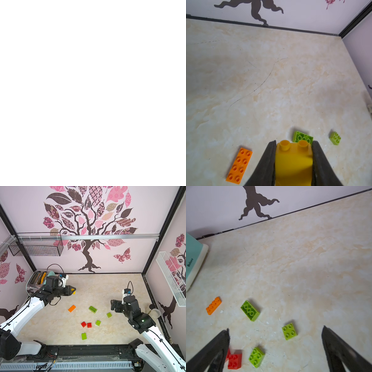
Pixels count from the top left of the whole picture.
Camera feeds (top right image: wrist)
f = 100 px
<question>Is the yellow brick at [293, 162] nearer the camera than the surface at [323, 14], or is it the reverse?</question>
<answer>It's the yellow brick at [293, 162].</answer>
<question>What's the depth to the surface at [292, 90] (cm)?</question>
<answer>Roughly 39.1 cm from the viewpoint.</answer>
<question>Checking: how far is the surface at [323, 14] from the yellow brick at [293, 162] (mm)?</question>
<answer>~650 mm</answer>
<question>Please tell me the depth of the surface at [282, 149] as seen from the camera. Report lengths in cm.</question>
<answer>Roughly 7.8 cm.</answer>
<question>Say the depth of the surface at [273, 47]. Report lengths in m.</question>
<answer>Somewhere near 0.425 m.</answer>
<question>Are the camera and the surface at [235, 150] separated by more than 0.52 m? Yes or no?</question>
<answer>no</answer>
